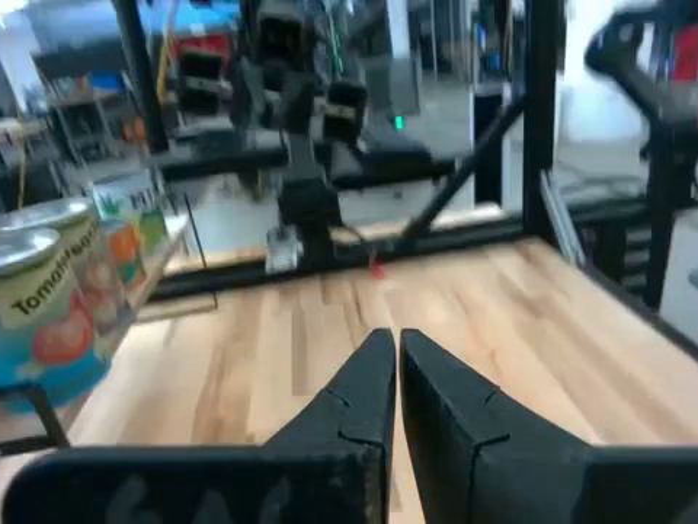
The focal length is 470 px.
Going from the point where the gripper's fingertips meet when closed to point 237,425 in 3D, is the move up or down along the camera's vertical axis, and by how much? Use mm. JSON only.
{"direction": "down", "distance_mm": 144}

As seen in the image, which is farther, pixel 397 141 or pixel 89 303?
pixel 397 141

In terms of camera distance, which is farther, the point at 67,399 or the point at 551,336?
the point at 551,336

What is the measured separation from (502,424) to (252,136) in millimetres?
1150

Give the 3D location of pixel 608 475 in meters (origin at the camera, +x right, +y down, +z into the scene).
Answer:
(0.019, 0.016, 0.035)

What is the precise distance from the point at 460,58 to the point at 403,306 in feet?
15.424

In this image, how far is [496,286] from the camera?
2.131ft

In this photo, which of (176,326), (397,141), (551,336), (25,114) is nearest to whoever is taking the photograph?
(551,336)

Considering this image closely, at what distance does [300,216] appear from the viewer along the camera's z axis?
71.6 centimetres

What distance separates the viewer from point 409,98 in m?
3.610

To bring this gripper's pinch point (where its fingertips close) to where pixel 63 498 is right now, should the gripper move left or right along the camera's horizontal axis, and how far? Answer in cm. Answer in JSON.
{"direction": "left", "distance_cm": 3.3}

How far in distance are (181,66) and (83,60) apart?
500.6 cm

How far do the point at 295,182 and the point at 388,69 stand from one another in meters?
3.125

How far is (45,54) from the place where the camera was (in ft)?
14.289

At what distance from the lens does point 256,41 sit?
0.466 meters

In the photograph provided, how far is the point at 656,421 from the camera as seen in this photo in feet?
1.322

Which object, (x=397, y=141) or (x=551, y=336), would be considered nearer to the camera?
(x=551, y=336)

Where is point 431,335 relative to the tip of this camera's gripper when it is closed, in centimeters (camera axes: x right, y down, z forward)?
(8.8, 6.8, 45.6)

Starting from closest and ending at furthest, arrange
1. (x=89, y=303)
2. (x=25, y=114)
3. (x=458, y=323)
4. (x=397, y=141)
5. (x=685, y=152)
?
1. (x=89, y=303)
2. (x=458, y=323)
3. (x=685, y=152)
4. (x=397, y=141)
5. (x=25, y=114)

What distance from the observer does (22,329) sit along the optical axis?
27.1cm

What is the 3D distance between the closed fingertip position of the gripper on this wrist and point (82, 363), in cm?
26.7

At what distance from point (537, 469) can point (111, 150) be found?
18.123ft

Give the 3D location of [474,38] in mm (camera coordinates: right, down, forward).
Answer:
(1249, -2217, 4662)

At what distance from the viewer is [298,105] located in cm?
45.8

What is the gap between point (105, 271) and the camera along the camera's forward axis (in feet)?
1.209

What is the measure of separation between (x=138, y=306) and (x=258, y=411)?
0.527 feet

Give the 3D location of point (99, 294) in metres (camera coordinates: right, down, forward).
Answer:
(-0.193, 0.025, 0.363)
